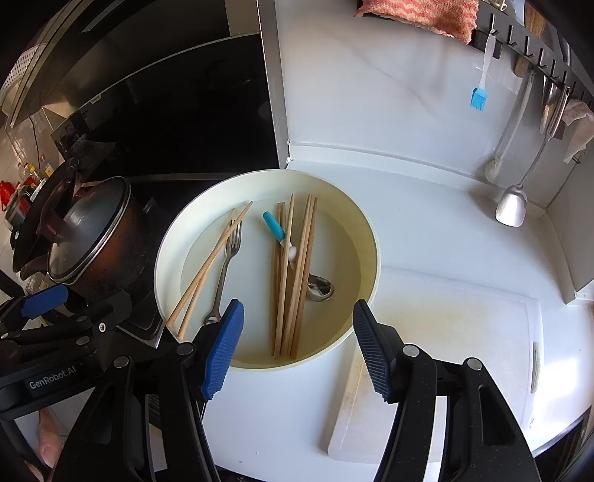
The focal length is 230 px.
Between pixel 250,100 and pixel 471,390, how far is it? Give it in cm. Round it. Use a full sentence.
Pixel 471,390 and pixel 250,100 sit about 41 centimetres from each other.

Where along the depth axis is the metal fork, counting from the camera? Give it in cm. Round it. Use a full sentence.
Seen from the camera, the metal fork lies at a depth of 31 centimetres.

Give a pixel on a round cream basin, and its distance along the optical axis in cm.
356,223, 31 centimetres

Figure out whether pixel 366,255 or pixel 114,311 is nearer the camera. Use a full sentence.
Of pixel 114,311 and pixel 366,255, the shallower in depth is pixel 114,311.

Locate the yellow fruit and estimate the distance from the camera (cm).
I can't find the yellow fruit in this picture.

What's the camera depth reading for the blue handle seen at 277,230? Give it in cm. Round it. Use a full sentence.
The blue handle seen at 277,230 has a depth from the camera of 32 centimetres.

